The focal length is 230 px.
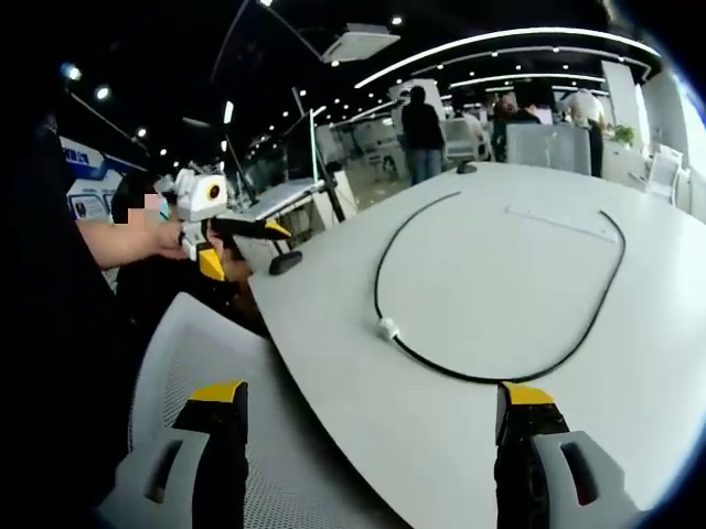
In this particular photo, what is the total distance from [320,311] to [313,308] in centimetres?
2.0

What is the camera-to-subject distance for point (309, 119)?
0.579 metres

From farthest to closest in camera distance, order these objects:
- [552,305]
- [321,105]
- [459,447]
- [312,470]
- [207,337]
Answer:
[321,105] → [207,337] → [552,305] → [312,470] → [459,447]

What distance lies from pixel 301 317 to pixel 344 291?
91 millimetres

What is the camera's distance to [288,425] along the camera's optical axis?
23.6 cm

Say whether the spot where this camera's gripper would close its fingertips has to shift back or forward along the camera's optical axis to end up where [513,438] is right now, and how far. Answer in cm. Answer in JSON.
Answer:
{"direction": "back", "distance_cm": 7.1}

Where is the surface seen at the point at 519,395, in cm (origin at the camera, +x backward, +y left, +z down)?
(-7.6, -6.8, 5.4)

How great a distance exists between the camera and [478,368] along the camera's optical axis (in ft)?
0.722

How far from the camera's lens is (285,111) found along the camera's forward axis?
12.235ft

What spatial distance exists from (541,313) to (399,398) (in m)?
0.212

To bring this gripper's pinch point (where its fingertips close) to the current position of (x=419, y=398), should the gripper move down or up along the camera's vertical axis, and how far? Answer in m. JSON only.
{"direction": "down", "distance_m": 0.070}

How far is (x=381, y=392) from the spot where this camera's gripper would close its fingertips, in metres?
0.132

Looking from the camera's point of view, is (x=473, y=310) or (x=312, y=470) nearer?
(x=312, y=470)

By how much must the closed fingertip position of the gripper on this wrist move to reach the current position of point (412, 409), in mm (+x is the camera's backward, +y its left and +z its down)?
(-82, -45, 78)

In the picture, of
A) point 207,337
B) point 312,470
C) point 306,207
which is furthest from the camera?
point 306,207

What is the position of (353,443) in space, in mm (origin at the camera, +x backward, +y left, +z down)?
(-191, 11, 172)

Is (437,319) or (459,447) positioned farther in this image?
(437,319)

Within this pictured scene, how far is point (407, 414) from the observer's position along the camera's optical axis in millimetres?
204

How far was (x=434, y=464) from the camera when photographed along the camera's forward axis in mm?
150

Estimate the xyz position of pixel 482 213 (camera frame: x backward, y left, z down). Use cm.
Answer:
(-52.3, -29.9, -15.2)

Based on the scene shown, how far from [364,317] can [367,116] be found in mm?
5570

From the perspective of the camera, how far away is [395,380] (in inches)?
9.61

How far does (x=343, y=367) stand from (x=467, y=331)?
0.537 feet

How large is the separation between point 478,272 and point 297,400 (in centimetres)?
33.5

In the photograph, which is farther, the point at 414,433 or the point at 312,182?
the point at 312,182

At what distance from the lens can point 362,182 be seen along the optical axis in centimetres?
443.4

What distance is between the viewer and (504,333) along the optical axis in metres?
0.242
